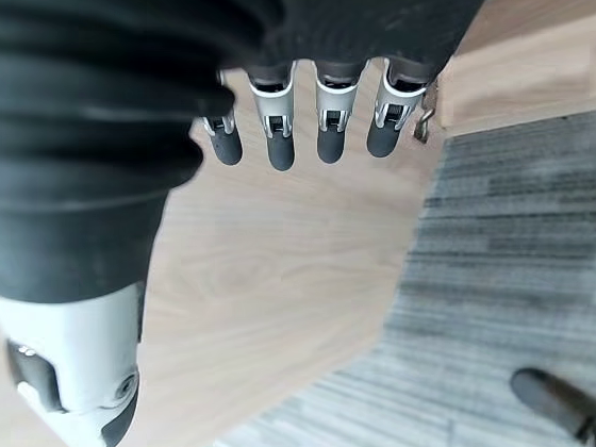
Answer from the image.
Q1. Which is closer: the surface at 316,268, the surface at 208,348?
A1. the surface at 208,348

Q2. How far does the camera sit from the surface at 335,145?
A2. ~17.9 cm

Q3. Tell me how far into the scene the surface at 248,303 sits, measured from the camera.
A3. ~30.1 cm

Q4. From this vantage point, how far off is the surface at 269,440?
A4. ~85.6 cm

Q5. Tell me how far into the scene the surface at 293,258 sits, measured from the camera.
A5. ~33.7 cm

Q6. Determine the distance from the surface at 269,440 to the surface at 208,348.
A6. ~74.0 cm

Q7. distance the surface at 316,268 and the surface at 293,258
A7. ~5.3 cm

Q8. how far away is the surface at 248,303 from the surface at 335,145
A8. ~17.9 cm

